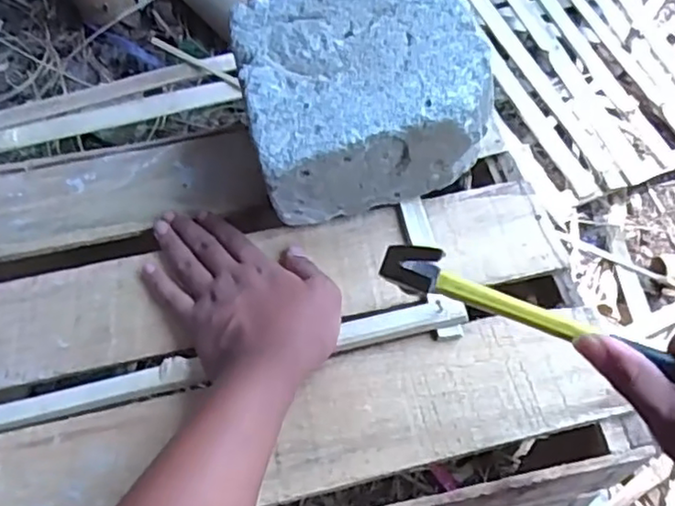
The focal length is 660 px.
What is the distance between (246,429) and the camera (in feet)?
1.235

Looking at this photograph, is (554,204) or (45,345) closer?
(45,345)

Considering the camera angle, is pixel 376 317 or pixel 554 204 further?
pixel 554 204

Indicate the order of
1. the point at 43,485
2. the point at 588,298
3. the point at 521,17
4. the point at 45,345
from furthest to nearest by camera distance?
the point at 521,17
the point at 588,298
the point at 45,345
the point at 43,485

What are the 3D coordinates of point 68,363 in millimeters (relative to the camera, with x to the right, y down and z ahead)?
(-198, 81, 496)

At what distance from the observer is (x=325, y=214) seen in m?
0.531

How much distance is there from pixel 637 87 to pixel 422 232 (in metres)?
0.638

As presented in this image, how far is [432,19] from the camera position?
50.9 centimetres

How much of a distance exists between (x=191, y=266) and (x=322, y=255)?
4.04 inches

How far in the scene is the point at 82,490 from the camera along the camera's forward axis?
1.480 feet

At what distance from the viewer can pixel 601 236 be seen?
2.968ft

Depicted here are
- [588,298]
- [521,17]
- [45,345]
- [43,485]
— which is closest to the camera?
[43,485]

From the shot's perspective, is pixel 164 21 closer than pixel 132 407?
No

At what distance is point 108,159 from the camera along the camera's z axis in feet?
1.963

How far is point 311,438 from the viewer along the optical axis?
455 mm

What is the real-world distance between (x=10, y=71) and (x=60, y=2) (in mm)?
146

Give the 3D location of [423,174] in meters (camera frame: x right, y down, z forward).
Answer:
(0.068, -0.062, 0.512)

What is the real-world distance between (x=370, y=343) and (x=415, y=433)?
0.239ft

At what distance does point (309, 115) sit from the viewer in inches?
18.90

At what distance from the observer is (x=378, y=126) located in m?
0.464

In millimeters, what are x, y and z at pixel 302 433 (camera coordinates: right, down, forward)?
(-24, 124, 457)

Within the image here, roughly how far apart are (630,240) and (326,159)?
60.4 cm

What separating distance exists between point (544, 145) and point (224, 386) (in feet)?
2.255
